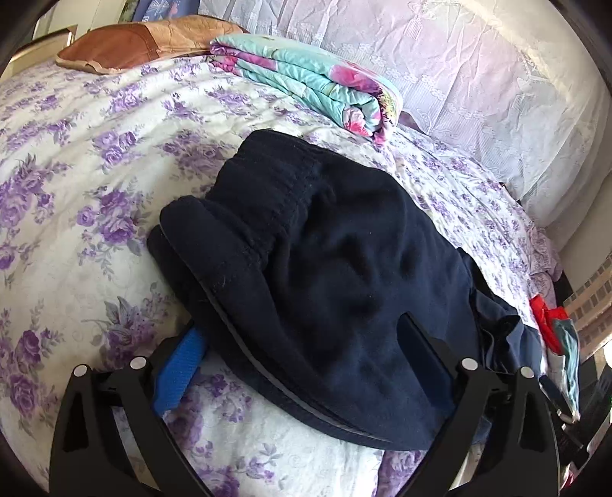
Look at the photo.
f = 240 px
- In this picture, how far from the camera is the navy pants at (336, 268)?
- around 0.114 metres
- In this picture, how far from the camera is point (121, 293)?
- around 0.085 metres
- In this picture, how far from the camera is point (264, 56)?
- around 0.351 metres
- In this picture, how far from the camera is point (175, 228)?
- around 0.088 metres
- In this picture, how far from the camera is point (202, 333)?
- around 0.088 metres
- In this picture, how far from the camera is point (201, 380)?
- around 0.082 metres
- Can you tell how far point (438, 192) is from the camera?
- around 0.478 metres
- How distant is the navy pants at (336, 268) from point (201, 380)?
- around 0.082 metres
